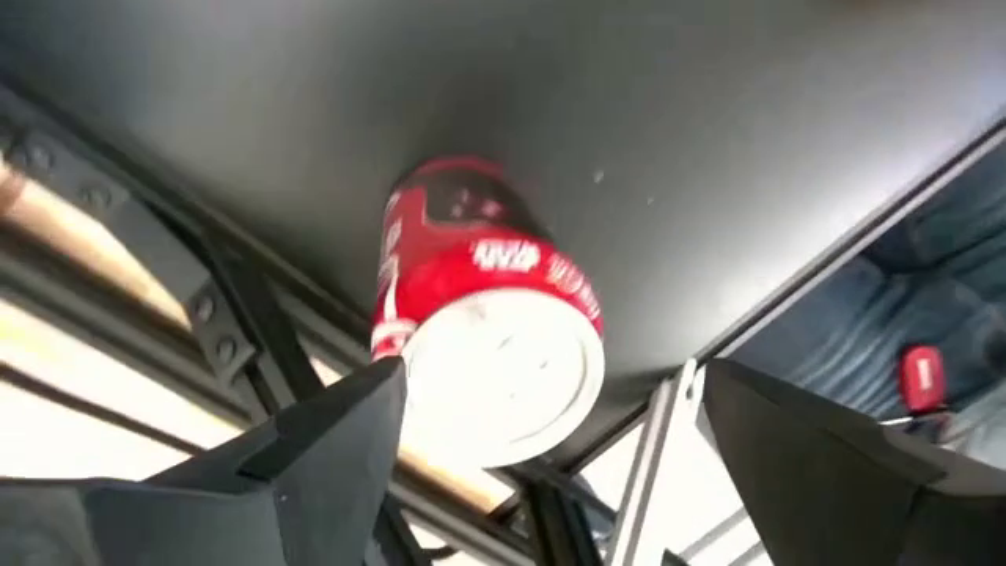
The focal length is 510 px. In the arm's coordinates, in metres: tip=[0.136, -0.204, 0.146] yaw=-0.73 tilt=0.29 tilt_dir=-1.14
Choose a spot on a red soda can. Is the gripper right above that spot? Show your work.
Red soda can: at (480, 307)
Where the gripper would land: (521, 320)
Gap right in the image ≈ -0.011 m
Gap up in the image ≈ 0.005 m
Image right, in the arm's axes = (cos(yaw), sin(yaw)) = (cos(-0.73), sin(-0.73)) = (0.745, -0.667)
Image up, in the arm's axes = (-sin(yaw), cos(yaw)) = (0.667, 0.745)
Move = gap right × image right + gap up × image up = -0.011 × (0.745, -0.667) + 0.005 × (0.667, 0.745) = (-0.005, 0.011) m
New position = tip + move = (0.136, -0.204) + (-0.005, 0.011) = (0.131, -0.193) m
Length of the move = √((-0.005)² + 0.011²) = 0.012 m
Lined up (within 0.02 m)? 0.012 < 0.02, so yes
